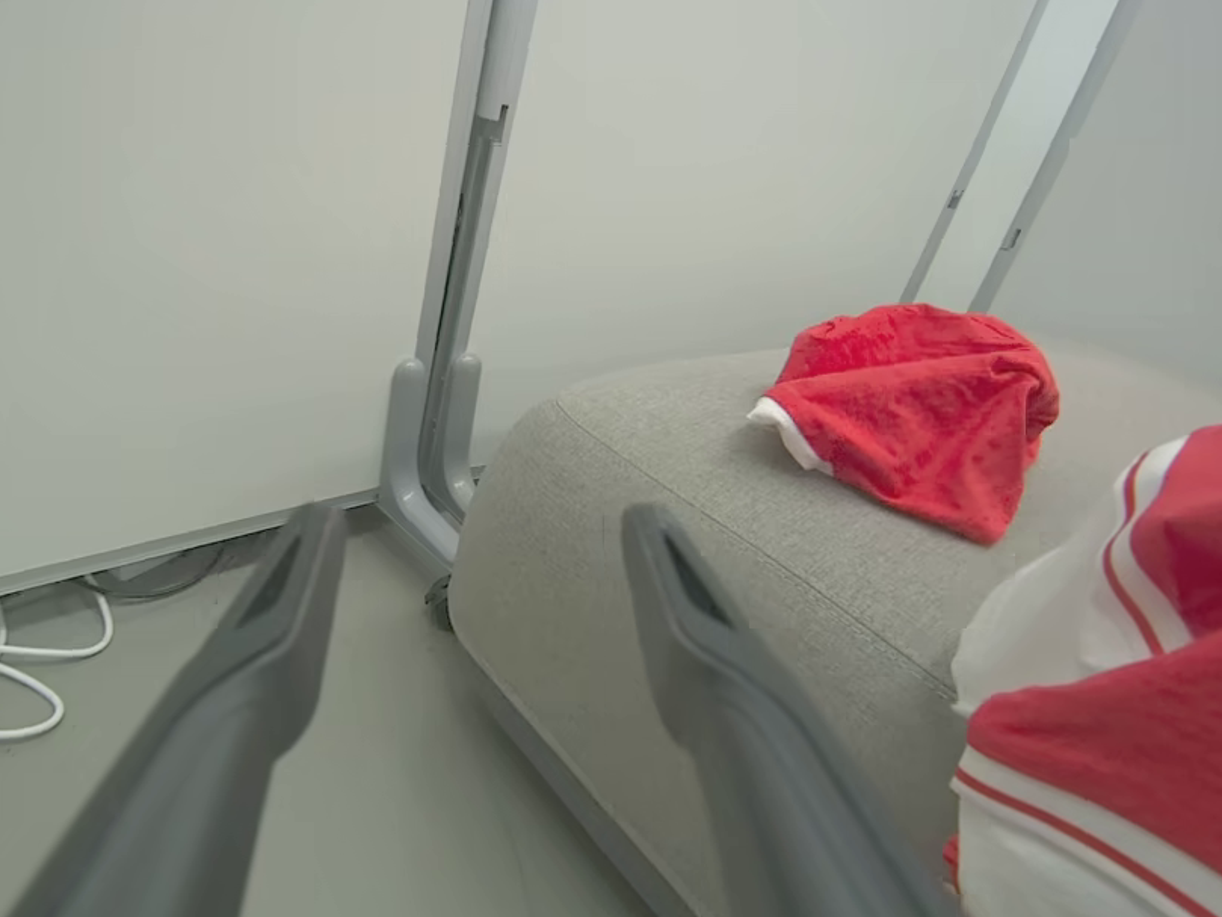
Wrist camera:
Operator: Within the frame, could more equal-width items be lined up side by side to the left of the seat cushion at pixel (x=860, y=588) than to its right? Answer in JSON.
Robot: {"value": "yes"}
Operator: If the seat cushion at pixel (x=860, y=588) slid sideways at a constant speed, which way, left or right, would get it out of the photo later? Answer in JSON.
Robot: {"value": "left"}
